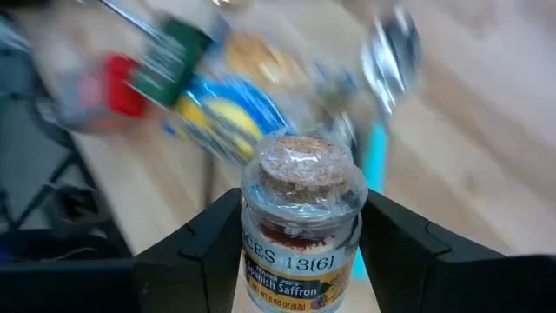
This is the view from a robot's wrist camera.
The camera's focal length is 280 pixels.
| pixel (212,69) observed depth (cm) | 23 |
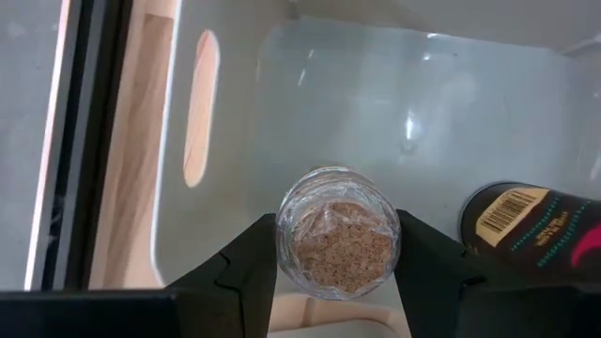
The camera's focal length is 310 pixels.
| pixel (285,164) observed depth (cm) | 17 |
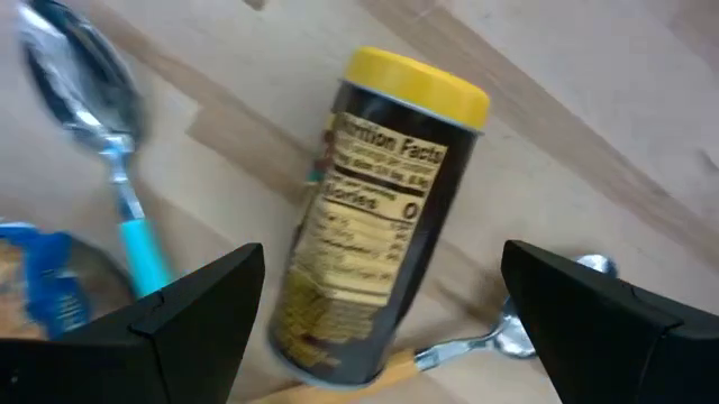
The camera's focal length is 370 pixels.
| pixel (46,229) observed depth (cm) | 17 |
